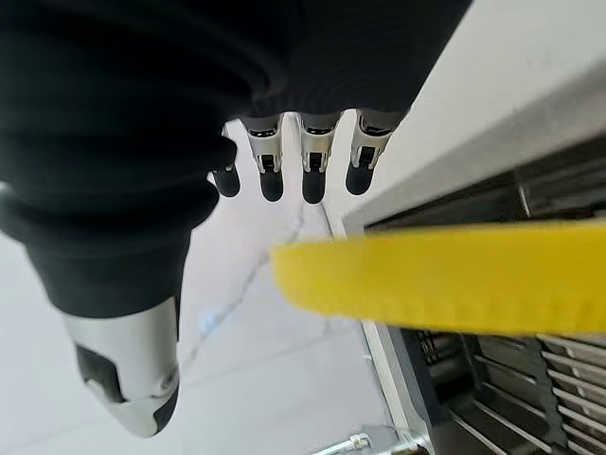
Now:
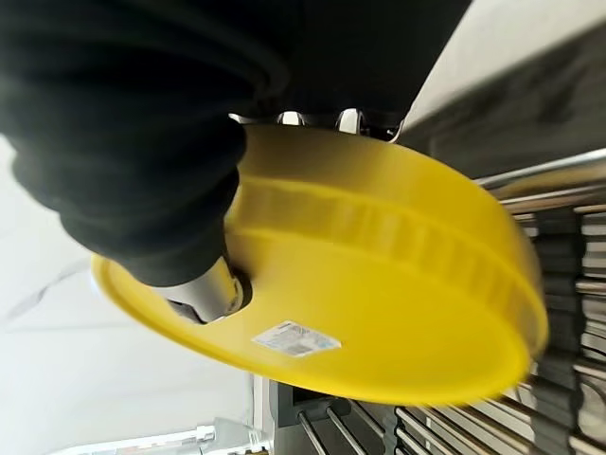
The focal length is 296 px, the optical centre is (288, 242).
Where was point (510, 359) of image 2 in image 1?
out of view
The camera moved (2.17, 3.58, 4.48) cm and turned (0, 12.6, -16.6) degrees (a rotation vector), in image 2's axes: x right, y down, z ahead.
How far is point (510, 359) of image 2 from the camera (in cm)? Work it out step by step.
In image 1: out of view, so can't triangulate
Estimated depth ≈ 11.4 cm
